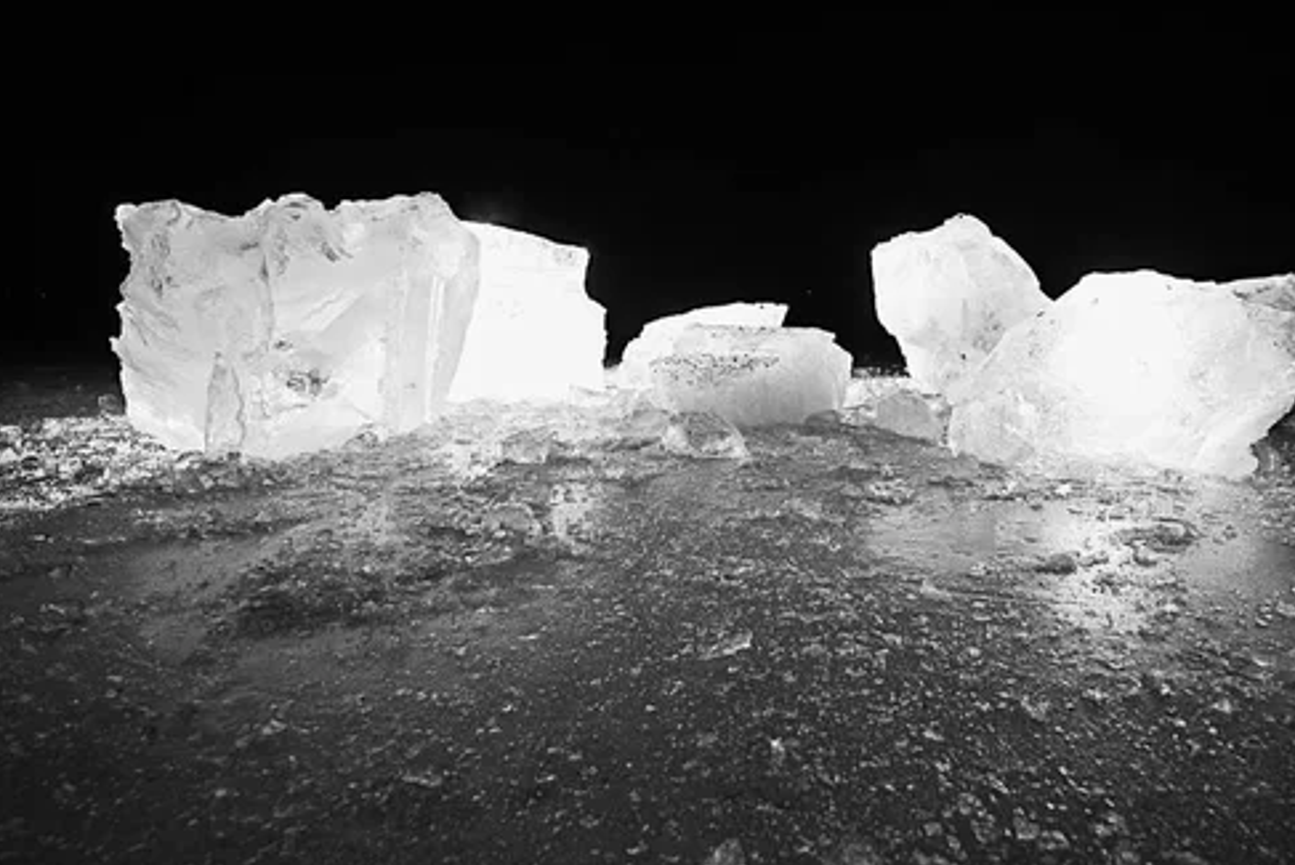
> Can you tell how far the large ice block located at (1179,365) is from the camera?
Approx. 1051 millimetres.
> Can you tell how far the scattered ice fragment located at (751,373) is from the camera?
Approx. 1364 millimetres.
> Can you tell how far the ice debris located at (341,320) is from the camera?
Approx. 1095 millimetres.
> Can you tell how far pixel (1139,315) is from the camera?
Approx. 1081 millimetres.
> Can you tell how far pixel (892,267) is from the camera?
Approx. 1528 millimetres.
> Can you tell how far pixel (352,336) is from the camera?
Approx. 1106 millimetres.
